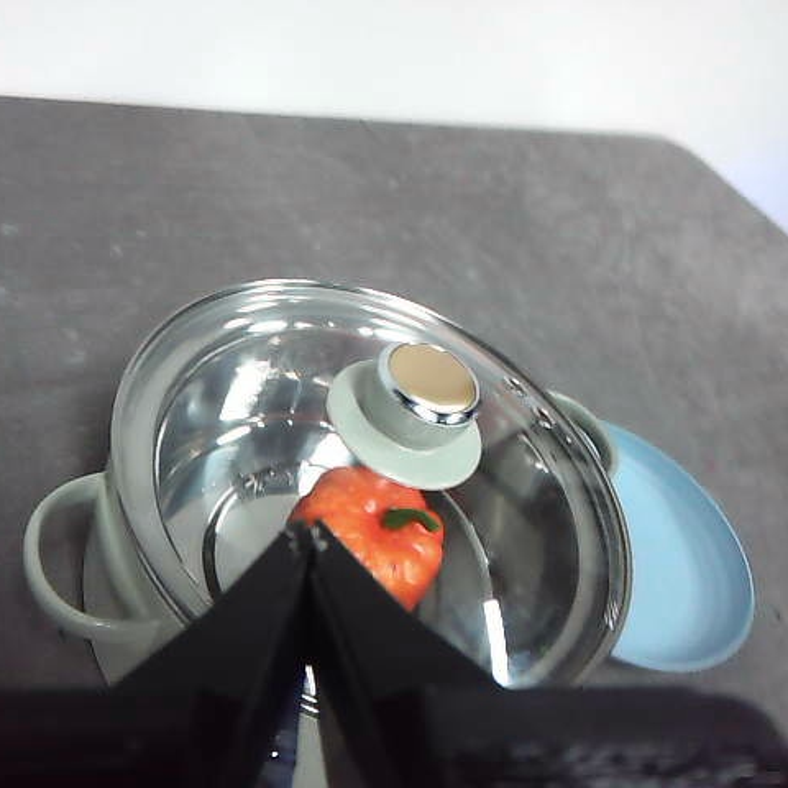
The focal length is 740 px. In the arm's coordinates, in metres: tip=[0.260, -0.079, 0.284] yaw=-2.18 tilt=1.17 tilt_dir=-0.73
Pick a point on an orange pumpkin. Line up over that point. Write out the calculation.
Orange pumpkin: at (376, 534)
Going straight down, the gripper lands: below the image
Offset right in the image ≈ 0.079 m
Offset up in the image ≈ 0.131 m
Image right, in the arm's axes = (cos(yaw), sin(yaw)) = (cos(-2.18), sin(-2.18)) = (-0.572, -0.820)
Image up, in the arm's axes = (-sin(yaw), cos(yaw)) = (0.820, -0.572)
Move = offset right × image right + offset up × image up = 0.079 × (-0.572, -0.820) + 0.131 × (0.820, -0.572) = (0.062, -0.140) m
New position = tip + move = (0.260, -0.079) + (0.062, -0.140) = (0.322, -0.219) m
Distance to move = √(0.062² + (-0.140)²) = 0.153 m
Lined up already (within 0.02 m)? 0.153 ≥ 0.02, so no
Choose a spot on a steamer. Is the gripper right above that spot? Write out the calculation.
Steamer: at (117, 550)
Going straight down, the gripper lands: below the image
Offset right in the image ≈ -0.037 m
Offset up in the image ≈ 0.090 m
Image right, in the arm's axes = (cos(yaw), sin(yaw)) = (cos(-2.18), sin(-2.18)) = (-0.572, -0.820)
Image up, in the arm's axes = (-sin(yaw), cos(yaw)) = (0.820, -0.572)
Move = offset right × image right + offset up × image up = -0.037 × (-0.572, -0.820) + 0.090 × (0.820, -0.572) = (0.095, -0.021) m
New position = tip + move = (0.260, -0.079) + (0.095, -0.021) = (0.355, -0.100) m
Distance to move = √(0.095² + (-0.021)²) = 0.097 m
Lined up (within 0.02 m)? 0.097 ≥ 0.02, so no
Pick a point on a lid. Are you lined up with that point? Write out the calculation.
Lid: at (427, 403)
Going straight down, the gripper lands: below the image
Offset right in the image ≈ 0.069 m
Offset up in the image ≈ 0.127 m
Image right, in the arm's axes = (cos(yaw), sin(yaw)) = (cos(-2.18), sin(-2.18)) = (-0.572, -0.820)
Image up, in the arm's axes = (-sin(yaw), cos(yaw)) = (0.820, -0.572)
Move = offset right × image right + offset up × image up = 0.069 × (-0.572, -0.820) + 0.127 × (0.820, -0.572) = (0.065, -0.129) m
New position = tip + move = (0.260, -0.079) + (0.065, -0.129) = (0.325, -0.208) m
Distance to move = √(0.065² + (-0.129)²) = 0.144 m
Lined up (within 0.02 m)? 0.144 ≥ 0.02, so no
